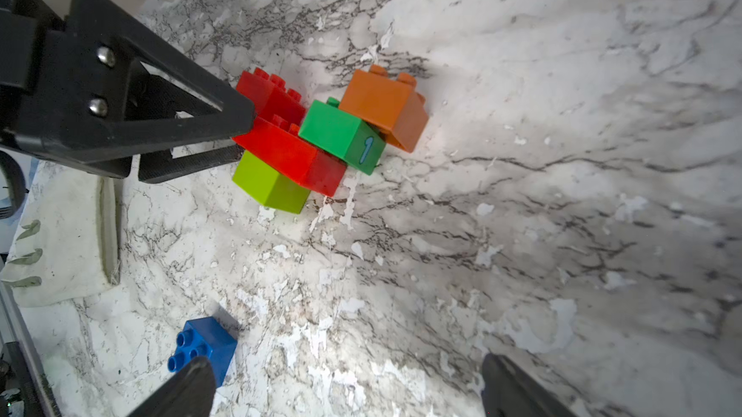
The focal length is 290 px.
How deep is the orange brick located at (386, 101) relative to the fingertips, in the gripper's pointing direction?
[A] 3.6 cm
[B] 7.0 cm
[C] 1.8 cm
[B] 7.0 cm
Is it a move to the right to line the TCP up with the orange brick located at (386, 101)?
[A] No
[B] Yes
[B] Yes
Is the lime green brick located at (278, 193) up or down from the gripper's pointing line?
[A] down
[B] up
[B] up
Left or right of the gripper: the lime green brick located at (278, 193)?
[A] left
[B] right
[A] left
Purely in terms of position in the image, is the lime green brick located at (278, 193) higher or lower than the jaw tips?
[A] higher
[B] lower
[A] higher
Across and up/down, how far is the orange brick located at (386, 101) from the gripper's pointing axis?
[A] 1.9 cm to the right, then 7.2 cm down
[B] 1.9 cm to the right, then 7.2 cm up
[B] 1.9 cm to the right, then 7.2 cm up
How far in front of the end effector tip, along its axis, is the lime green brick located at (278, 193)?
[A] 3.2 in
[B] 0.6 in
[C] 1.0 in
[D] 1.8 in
[A] 3.2 in
